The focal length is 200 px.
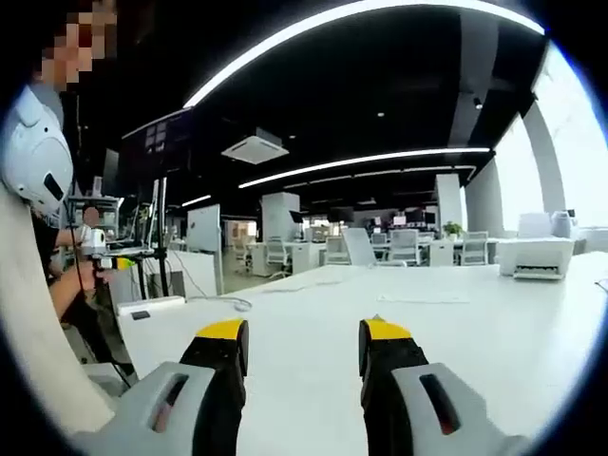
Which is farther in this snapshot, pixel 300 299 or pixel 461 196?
pixel 461 196

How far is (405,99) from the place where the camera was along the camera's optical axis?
82.30 inches

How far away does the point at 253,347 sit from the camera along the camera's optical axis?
0.31m

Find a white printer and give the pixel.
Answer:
(537, 256)

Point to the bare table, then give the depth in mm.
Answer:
(456, 323), 307 mm

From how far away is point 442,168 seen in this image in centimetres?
408.6

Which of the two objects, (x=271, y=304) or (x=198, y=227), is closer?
(x=271, y=304)

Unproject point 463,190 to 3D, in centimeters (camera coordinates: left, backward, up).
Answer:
(-474.3, -446.7, 120.9)

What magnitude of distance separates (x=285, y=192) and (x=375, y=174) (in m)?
2.40

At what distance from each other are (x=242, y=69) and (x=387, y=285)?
85.08 inches

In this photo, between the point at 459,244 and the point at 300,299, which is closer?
the point at 300,299

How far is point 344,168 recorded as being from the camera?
4751 millimetres

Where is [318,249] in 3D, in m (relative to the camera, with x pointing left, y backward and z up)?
(-0.317, -4.115, -0.375)

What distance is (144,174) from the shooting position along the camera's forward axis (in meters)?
0.81

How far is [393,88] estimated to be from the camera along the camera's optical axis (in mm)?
1922

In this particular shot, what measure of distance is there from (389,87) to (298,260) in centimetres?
334.9

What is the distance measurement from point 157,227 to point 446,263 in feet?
11.27

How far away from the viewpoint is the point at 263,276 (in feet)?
14.07

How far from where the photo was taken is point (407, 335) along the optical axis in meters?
0.08
